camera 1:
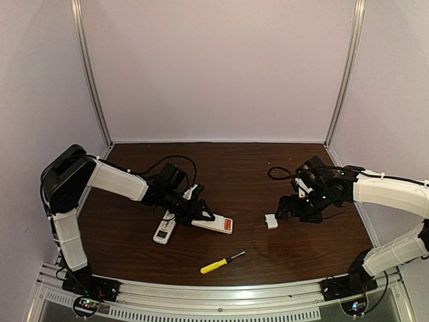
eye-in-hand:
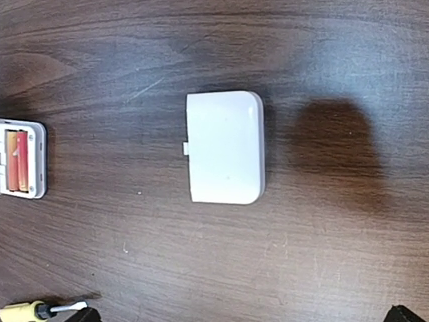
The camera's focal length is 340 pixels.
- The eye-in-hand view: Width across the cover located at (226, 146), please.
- 41 millimetres
